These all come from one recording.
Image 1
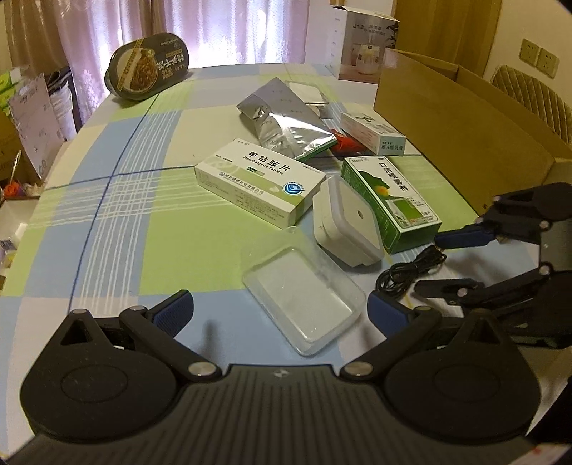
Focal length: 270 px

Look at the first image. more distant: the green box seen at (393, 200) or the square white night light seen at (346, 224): the green box
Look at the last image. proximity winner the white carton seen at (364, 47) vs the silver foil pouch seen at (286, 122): the silver foil pouch
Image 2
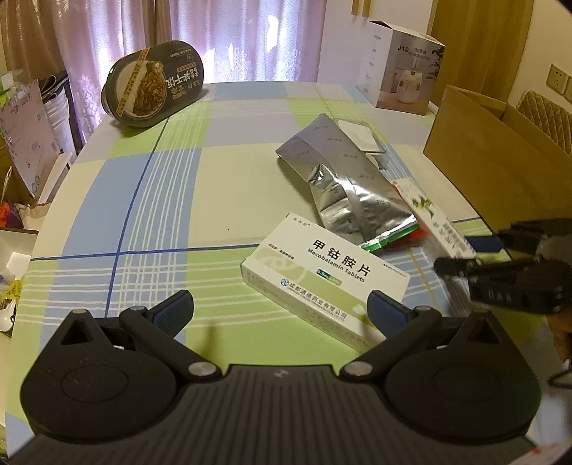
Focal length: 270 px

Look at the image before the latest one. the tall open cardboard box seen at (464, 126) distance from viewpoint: 26 cm
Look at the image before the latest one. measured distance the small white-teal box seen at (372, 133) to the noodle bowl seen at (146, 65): 45 cm
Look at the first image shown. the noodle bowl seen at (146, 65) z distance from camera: 42 cm
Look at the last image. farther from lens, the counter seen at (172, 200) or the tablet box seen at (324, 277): the counter
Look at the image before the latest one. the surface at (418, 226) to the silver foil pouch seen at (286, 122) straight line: 19 cm
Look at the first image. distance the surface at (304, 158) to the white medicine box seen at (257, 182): 8 cm
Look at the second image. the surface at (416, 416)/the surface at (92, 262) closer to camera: the surface at (416, 416)
